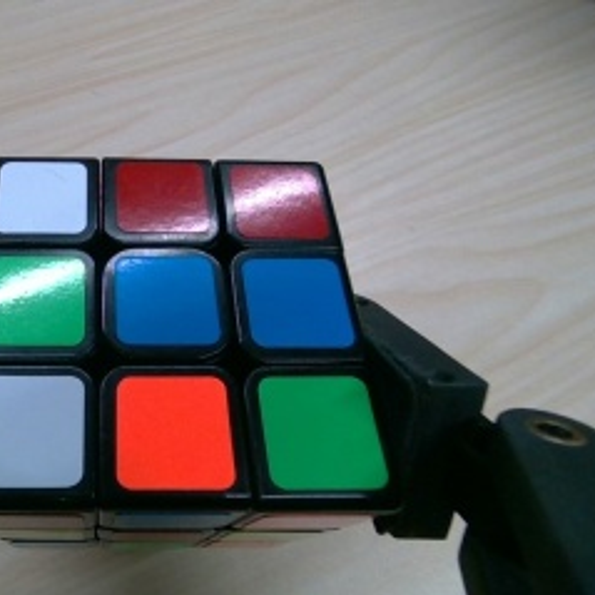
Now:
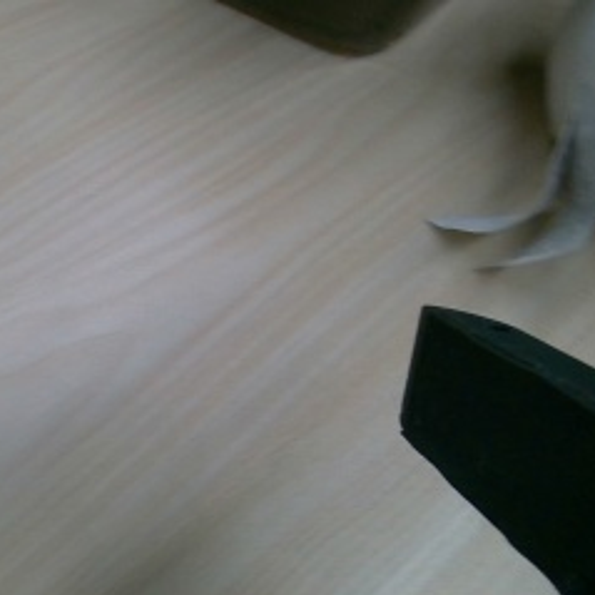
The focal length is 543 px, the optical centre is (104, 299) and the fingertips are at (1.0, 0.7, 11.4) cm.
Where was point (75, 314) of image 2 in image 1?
[482, 256]
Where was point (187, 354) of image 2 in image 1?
out of view
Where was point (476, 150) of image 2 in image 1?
out of view
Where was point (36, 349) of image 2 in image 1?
[447, 278]
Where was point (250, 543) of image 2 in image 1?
out of view
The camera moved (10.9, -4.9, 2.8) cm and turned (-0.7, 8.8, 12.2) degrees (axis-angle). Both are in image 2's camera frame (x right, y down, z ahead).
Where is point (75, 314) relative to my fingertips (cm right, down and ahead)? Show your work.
Match in image 1: (482, 256)
Lens distortion: small
Corrected for the turn = (482, 256) rotated by (0.7, -8.8, -12.2) degrees = (354, 189)
Disparity in x = 354 - 75 = 279 px
Pixels from centre = 354 - 104 = 250 px
Depth = (focal length · move right - pixels from centre · move ahead) / disparity = (543 · 10.9 - 250 · 2.8) / 279 = (5918.7 - 700) / 279 = 5218.7 / 279 = 18.7 cm
Right of the camera = (x - centre x) · depth / focal length = (75 - 104) · 18.7 / 543 = -1.0 cm
Down from the camera = (y - centre y) · depth / focal length = (314 - 299) · 18.7 / 543 = 0.5 cm
From the fingertips = (right, down, depth) - fingertips = (-1.0, 0.5, 18.7) - (1.0, 0.7, 11.4) = (-2.0, -0.2, 7.3) cm
Between the fingers? no
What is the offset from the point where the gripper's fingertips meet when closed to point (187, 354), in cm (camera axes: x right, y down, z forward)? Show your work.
Match in image 1: out of view, so can't triangulate
Estimated depth ≈ 17.7 cm
Right of the camera = (x - centre x) · depth / focal length = (187 - 104) · 17.7 / 543 = 2.7 cm
Down from the camera = (y - centre y) · depth / focal length = (354 - 299) · 17.7 / 543 = 1.8 cm
From the fingertips = (right, down, depth) - fingertips = (2.7, 1.8, 17.7) - (1.0, 0.7, 11.4) = (1.7, 1.1, 6.3) cm
Between the fingers? no
